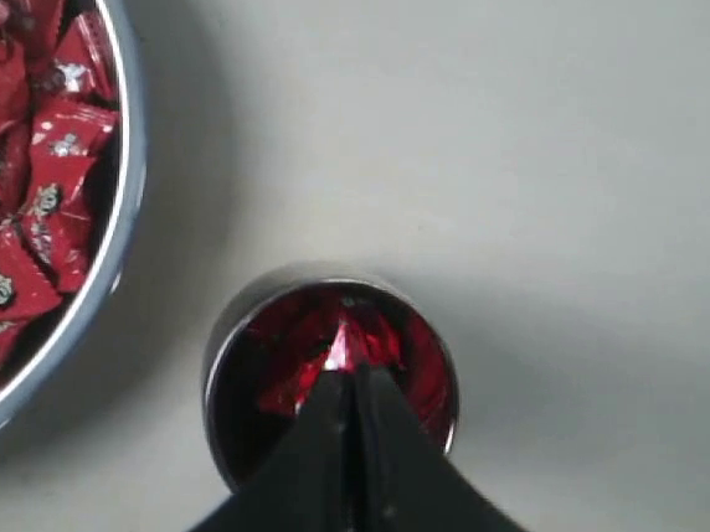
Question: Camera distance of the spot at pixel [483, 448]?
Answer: 24.4 cm.

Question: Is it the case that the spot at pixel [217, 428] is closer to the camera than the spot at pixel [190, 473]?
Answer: Yep.

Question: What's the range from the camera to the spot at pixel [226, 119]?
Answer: 22.8 cm.

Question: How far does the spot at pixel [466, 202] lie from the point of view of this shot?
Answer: 24.3 cm.

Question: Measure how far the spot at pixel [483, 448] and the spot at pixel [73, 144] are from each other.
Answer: 18.6 cm.

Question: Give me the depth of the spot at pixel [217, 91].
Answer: 22.8 cm.

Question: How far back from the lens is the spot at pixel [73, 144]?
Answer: 20.0 cm.

